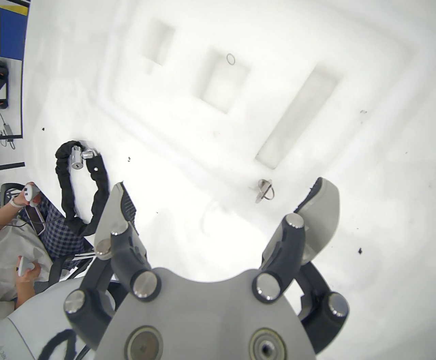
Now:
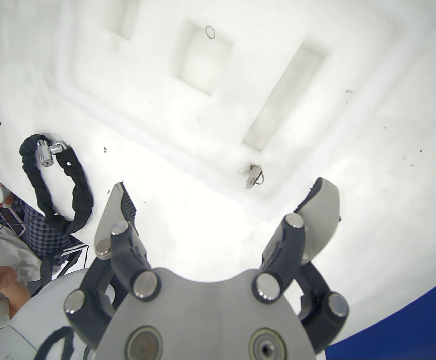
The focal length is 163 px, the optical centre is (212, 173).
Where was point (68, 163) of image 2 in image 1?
[96, 169]
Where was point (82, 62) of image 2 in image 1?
[121, 81]
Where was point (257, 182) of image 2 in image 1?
[267, 196]
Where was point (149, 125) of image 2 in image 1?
[169, 138]
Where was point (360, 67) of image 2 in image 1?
[373, 89]
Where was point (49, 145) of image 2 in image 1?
[82, 151]
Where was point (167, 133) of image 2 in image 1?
[185, 146]
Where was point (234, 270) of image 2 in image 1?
hidden
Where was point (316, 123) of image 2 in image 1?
[329, 142]
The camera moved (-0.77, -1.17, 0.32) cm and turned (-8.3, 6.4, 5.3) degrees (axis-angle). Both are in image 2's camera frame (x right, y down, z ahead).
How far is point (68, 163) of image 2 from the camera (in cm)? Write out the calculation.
Match in image 1: (96, 169)
Lens distortion: too large to triangulate
Estimated depth ≈ 28.2 cm
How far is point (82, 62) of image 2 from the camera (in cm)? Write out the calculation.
Match in image 1: (121, 81)
Lens distortion: too large to triangulate
Estimated depth ≈ 17.6 cm
